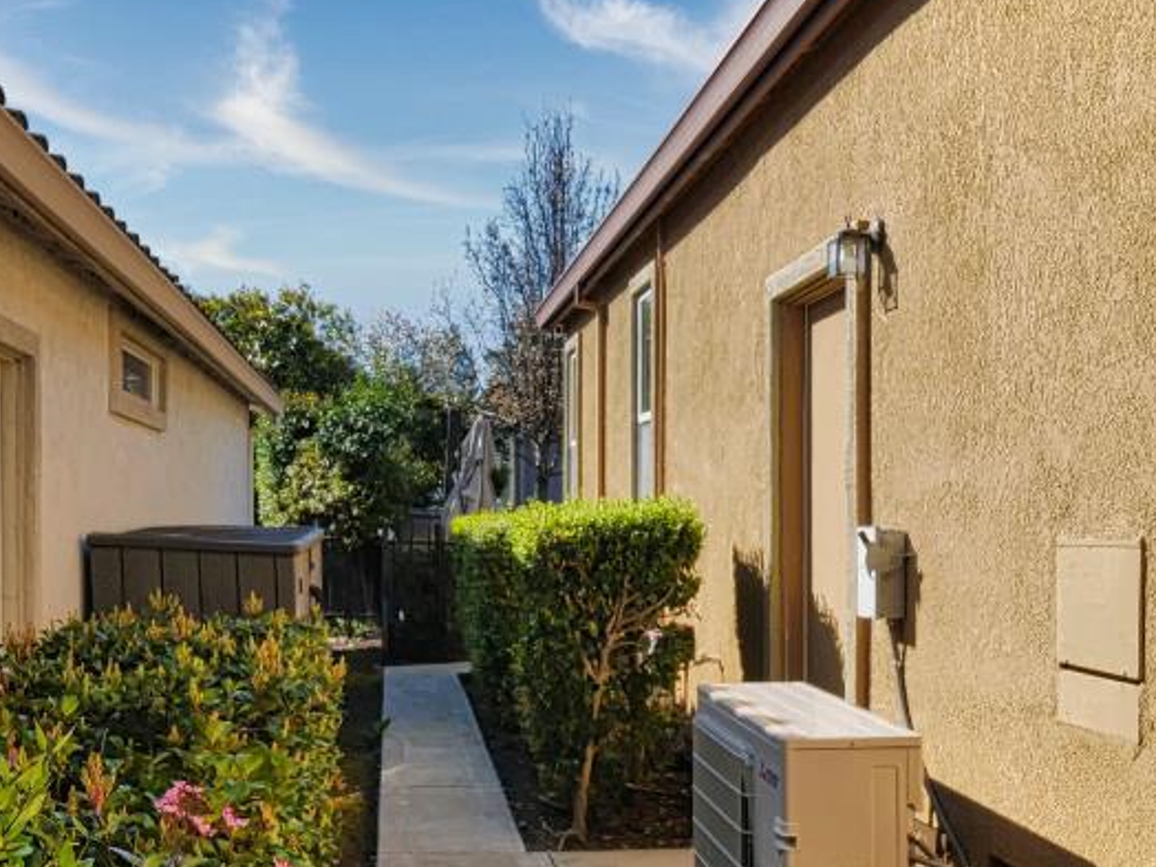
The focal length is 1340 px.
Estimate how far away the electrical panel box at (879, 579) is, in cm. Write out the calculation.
Opposite edges: (882, 526), (882, 623)
Actual size: about 31.0 cm
Size in the image = 623 - 526 = 97 px
Depth = focal length * actual size / size in the image = 1340 * 31.0 / 97 = 428.2 cm
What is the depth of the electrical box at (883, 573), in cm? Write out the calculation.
Opposite edges: (883, 526), (883, 623)
Actual size: about 31.0 cm
Size in the image = 623 - 526 = 97 px
Depth = focal length * actual size / size in the image = 1340 * 31.0 / 97 = 428.2 cm
